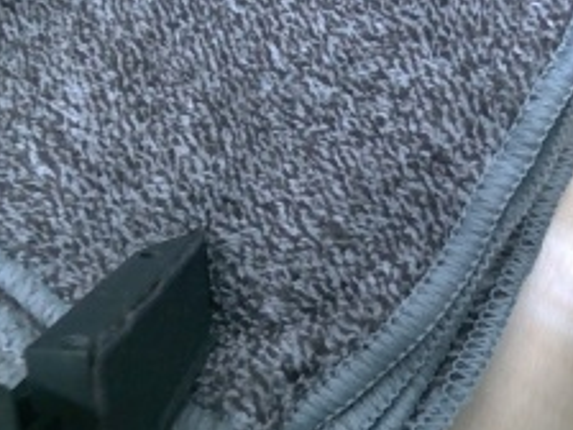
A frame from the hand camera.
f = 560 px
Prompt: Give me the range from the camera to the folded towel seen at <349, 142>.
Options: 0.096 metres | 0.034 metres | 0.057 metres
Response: 0.096 metres

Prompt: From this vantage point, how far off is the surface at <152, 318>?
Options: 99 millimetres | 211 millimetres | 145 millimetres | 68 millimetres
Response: 68 millimetres

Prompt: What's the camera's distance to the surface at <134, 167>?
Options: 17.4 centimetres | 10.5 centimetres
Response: 10.5 centimetres

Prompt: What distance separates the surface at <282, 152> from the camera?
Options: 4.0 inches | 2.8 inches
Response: 4.0 inches

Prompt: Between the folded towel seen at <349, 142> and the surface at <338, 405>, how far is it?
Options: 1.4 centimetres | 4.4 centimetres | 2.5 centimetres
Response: 4.4 centimetres

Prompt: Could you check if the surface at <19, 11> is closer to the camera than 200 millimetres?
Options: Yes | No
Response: Yes

